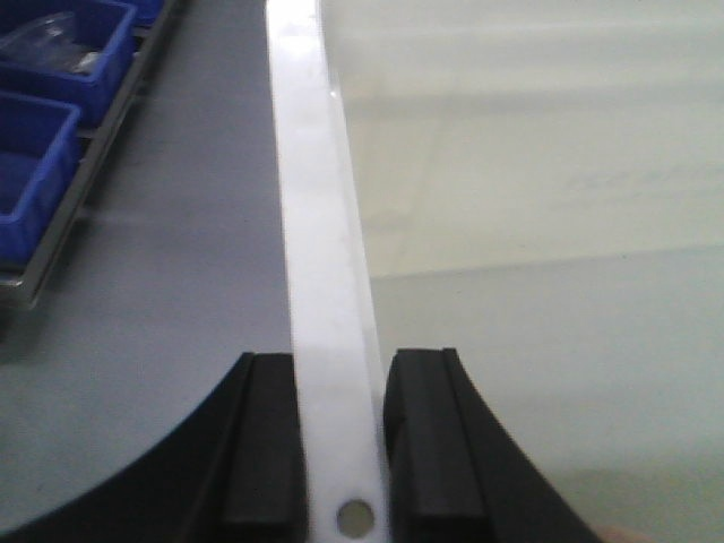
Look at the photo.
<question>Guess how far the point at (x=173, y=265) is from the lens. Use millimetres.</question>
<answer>Around 1149 millimetres.</answer>
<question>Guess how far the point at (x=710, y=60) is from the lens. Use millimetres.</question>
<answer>Around 259 millimetres.</answer>
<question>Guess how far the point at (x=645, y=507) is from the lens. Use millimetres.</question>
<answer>Around 306 millimetres.</answer>
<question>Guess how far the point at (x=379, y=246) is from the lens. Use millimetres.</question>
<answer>Around 305 millimetres.</answer>
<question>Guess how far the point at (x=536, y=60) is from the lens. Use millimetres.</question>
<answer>Around 243 millimetres.</answer>
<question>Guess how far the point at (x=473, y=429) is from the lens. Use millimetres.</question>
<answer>Around 86 millimetres.</answer>
